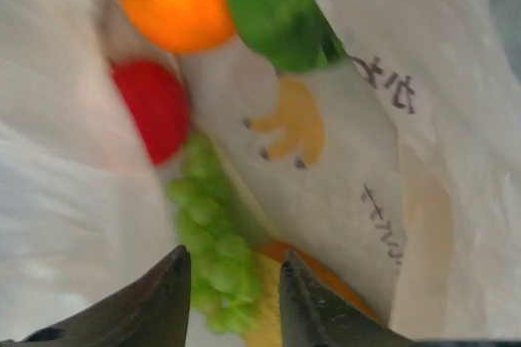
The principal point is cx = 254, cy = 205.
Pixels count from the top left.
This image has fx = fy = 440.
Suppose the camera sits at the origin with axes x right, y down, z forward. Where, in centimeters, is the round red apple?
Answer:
[-6.5, -6.2, 27.6]
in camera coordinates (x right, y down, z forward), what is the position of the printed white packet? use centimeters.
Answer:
[3.6, -2.6, 27.2]
